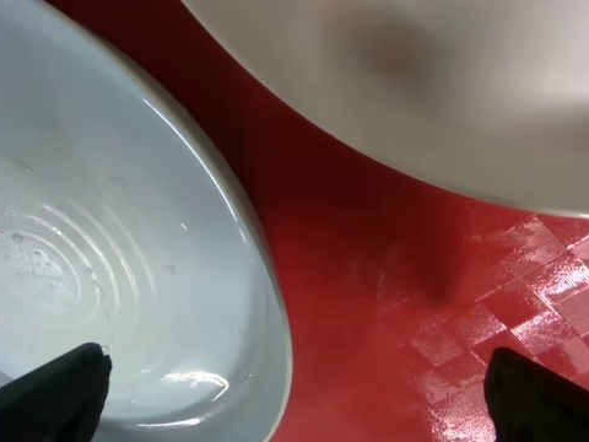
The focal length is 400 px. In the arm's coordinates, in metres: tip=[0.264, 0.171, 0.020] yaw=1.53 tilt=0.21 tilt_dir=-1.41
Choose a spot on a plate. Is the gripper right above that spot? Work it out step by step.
Plate: pixel (84, 241)
Going straight down, the gripper lands at: (313, 293)
Gap right in the image ≈ -0.075 m
Gap up in the image ≈ 0.010 m
Image right, in the arm's axes = (cos(yaw), sin(yaw)) = (cos(1.53), sin(1.53)) = (0.041, 0.999)
Image up, in the arm's axes = (-sin(yaw), cos(yaw)) = (-0.999, 0.041)
Move = gap right × image right + gap up × image up = -0.075 × (0.041, 0.999) + 0.010 × (-0.999, 0.041) = (-0.013, -0.075) m
Target = tip + move = (0.264, 0.171) + (-0.013, -0.075) = (0.251, 0.096) m
Length of the move = √((-0.013)² + (-0.075)²) = 0.076 m
Lined up (within 0.02 m)? 0.076 ≥ 0.02, so no
